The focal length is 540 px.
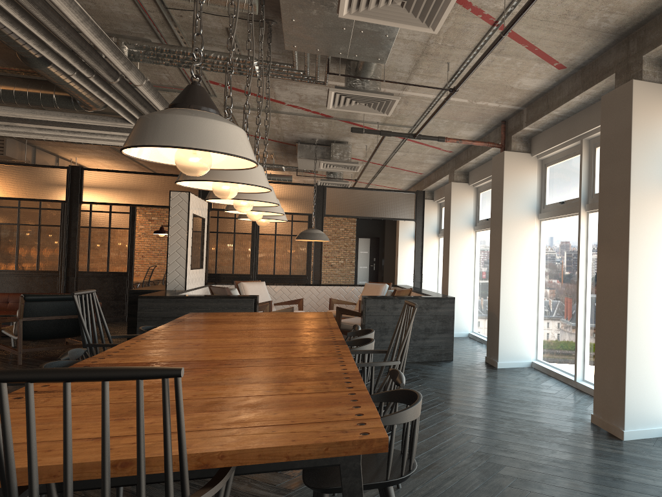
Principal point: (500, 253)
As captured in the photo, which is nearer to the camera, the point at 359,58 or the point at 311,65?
the point at 359,58

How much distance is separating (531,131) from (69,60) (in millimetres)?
4334

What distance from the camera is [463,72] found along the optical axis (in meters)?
5.16

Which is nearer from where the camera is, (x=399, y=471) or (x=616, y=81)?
(x=399, y=471)

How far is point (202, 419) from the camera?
5.14 ft

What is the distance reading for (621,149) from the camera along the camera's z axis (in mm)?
4121

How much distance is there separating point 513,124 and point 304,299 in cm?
532

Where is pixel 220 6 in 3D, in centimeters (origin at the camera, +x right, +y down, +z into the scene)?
(-177, -155, 338)

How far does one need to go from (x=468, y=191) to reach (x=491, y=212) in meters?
2.47

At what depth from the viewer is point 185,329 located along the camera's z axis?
348 centimetres

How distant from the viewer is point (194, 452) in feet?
4.28

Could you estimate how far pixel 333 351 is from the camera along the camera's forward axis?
281 centimetres

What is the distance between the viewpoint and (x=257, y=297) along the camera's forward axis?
20.6 feet

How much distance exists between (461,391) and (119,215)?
8.69 meters

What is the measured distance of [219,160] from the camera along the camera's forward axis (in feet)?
5.89

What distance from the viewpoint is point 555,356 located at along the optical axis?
6336 millimetres

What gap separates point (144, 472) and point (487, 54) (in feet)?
10.9

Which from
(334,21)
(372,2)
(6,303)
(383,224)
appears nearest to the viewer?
(372,2)

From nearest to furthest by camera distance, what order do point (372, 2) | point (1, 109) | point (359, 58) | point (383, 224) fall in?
point (372, 2), point (359, 58), point (1, 109), point (383, 224)

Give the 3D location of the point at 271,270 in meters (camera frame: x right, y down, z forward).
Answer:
(-4.76, 0.35, 11.12)

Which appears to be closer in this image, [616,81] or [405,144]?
[616,81]

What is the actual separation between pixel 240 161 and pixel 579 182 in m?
4.29

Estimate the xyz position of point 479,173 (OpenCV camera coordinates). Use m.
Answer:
(-0.37, -1.32, 8.85)
